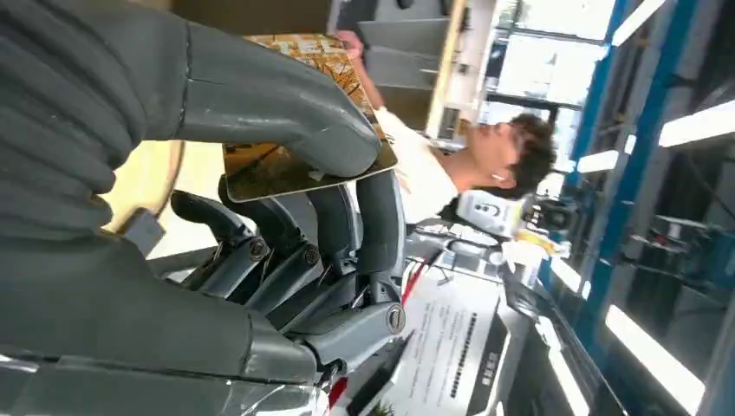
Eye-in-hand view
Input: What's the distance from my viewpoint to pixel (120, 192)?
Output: 45.1 cm.
